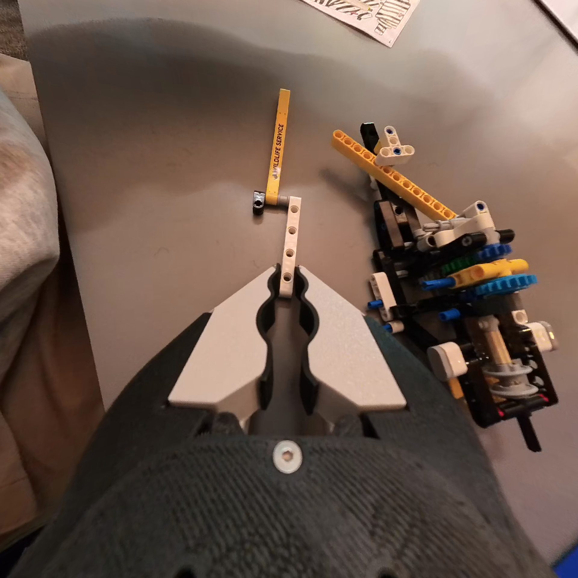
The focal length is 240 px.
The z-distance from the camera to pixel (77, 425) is 12.9 cm.
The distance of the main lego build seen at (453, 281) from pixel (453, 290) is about 1.3 cm.
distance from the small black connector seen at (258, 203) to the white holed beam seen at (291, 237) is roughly 3.4 cm
